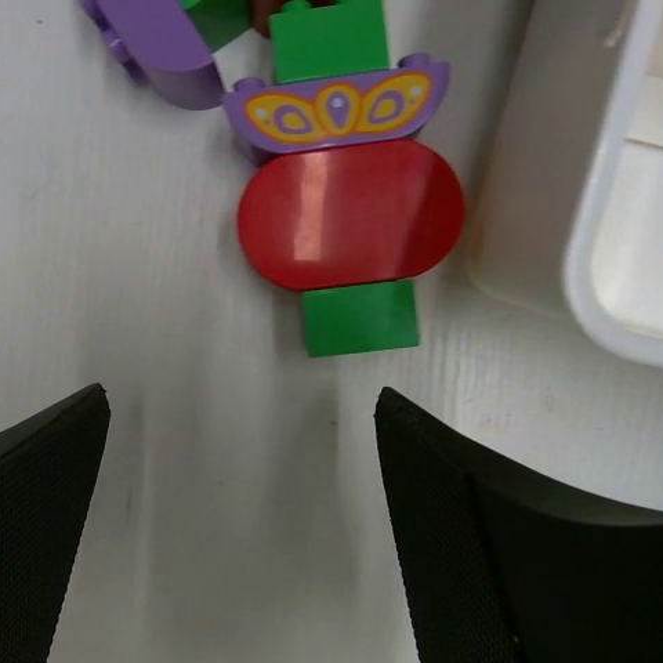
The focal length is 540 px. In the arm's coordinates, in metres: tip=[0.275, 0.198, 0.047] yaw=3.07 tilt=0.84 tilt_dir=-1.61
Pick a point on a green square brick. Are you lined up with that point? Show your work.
Green square brick: at (354, 318)
Where the gripper would land, going straight down: (248, 382)
Error right in the image ≈ 0.031 m
Error up in the image ≈ 0.022 m
Image right, in the arm's axes = (cos(yaw), sin(yaw)) = (cos(3.07), sin(3.07)) = (-0.997, 0.072)
Image up, in the arm's axes = (-sin(yaw), cos(yaw)) = (-0.072, -0.997)
Move = error right * image right + error up * image up = 0.031 * (-0.997, 0.072) + 0.022 * (-0.072, -0.997) = (-0.032, -0.020) m
Goal = tip + move = (0.275, 0.198) + (-0.032, -0.020) = (0.243, 0.178) m
Length of the move = sqrt((-0.032)^2 + (-0.020)^2) = 0.038 m
Lined up (within 0.02 m)? 0.038 >= 0.02, so no
